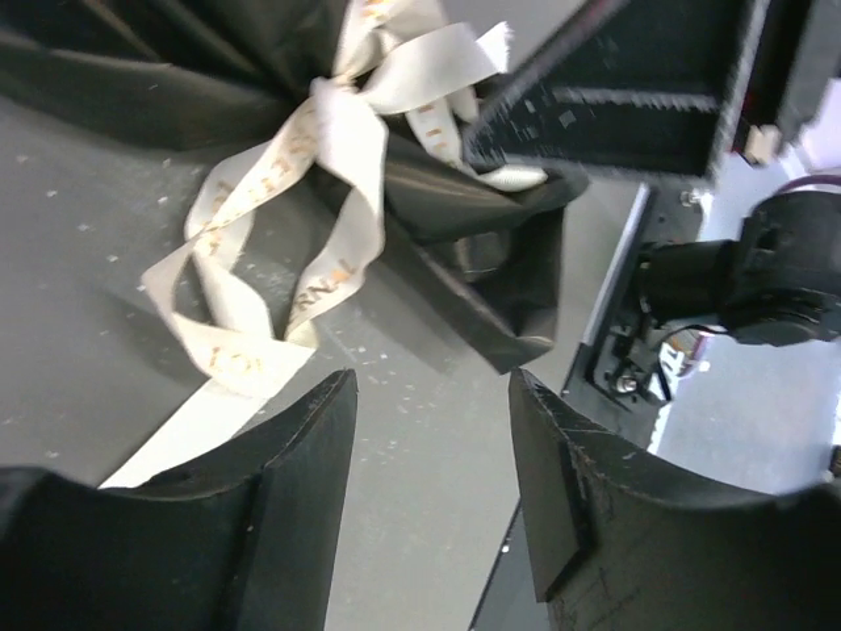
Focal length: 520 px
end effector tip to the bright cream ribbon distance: 15 cm
